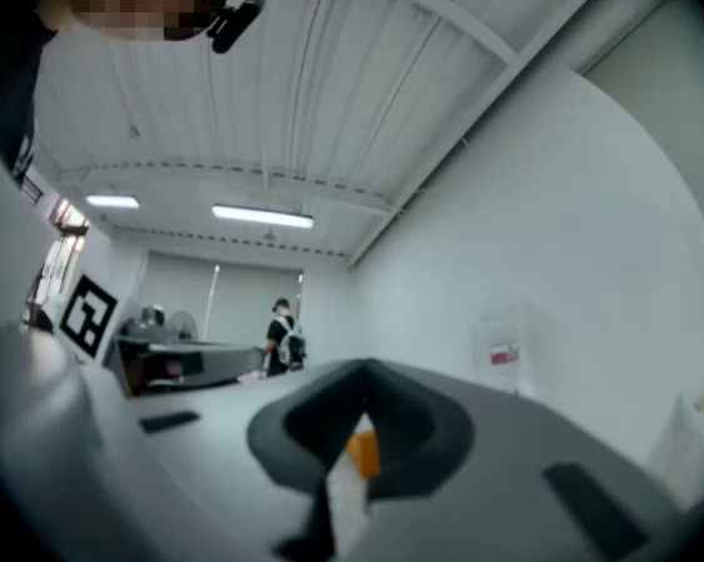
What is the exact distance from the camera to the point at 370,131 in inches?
53.35

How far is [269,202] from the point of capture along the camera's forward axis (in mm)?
2293

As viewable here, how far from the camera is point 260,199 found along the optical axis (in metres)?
2.21

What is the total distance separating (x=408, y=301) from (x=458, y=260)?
2.530 ft

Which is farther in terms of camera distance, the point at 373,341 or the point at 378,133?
the point at 373,341

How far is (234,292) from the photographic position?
335.1 cm

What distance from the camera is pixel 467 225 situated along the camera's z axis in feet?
4.07

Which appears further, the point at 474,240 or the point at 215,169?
the point at 215,169

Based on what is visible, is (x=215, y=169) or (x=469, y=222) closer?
(x=469, y=222)

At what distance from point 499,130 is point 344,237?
8.617ft

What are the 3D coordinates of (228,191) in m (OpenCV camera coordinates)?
(-1.591, -1.107, 2.036)

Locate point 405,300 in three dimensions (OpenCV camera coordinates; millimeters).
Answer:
(583, 215, 2005)

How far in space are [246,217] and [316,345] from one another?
7.827 ft

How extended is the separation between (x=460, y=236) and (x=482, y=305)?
21.81 inches

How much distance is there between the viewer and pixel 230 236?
10.325 ft

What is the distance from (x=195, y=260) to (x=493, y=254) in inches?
184.19

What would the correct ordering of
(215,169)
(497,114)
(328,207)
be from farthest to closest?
(328,207)
(215,169)
(497,114)

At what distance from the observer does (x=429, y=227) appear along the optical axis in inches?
66.59

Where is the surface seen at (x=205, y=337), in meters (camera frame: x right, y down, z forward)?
(-2.674, 1.065, 2.969)

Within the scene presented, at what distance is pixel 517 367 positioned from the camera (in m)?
0.68

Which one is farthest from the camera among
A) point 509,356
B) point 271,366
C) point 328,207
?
point 328,207

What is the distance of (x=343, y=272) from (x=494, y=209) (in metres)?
3.09

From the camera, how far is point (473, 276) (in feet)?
3.84
